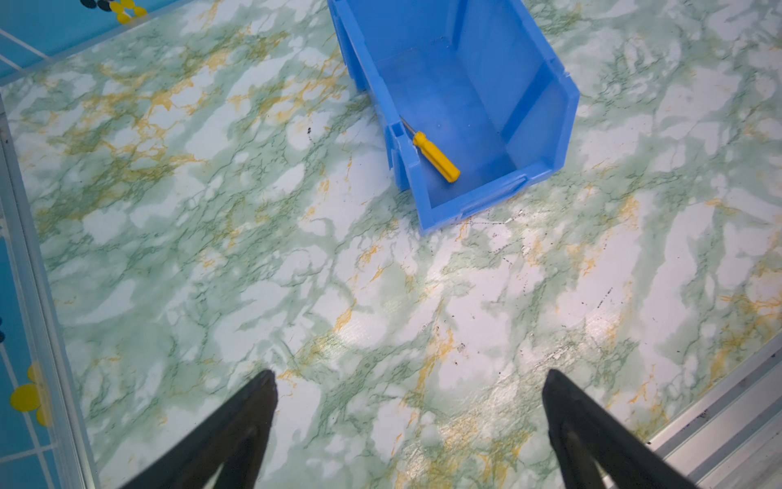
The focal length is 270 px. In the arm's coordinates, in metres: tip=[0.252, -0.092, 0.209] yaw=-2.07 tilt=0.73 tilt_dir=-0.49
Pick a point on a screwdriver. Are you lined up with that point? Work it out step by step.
Screwdriver: at (430, 150)
Where the gripper would land, going straight down: (404, 333)
Error right in the picture ≈ 0.031 m
Error up in the picture ≈ 0.186 m
Picture right, in the arm's axes = (cos(yaw), sin(yaw)) = (cos(-2.07), sin(-2.07)) = (-0.479, -0.878)
Picture up, in the arm's axes = (-sin(yaw), cos(yaw)) = (0.878, -0.479)
Move = error right × picture right + error up × picture up = 0.031 × (-0.479, -0.878) + 0.186 × (0.878, -0.479) = (0.148, -0.116) m
New position = tip + move = (0.252, -0.092) + (0.148, -0.116) = (0.400, -0.208) m
Length of the move = √(0.148² + (-0.116)²) = 0.188 m
Lined up (within 0.02 m)? 0.188 ≥ 0.02, so no
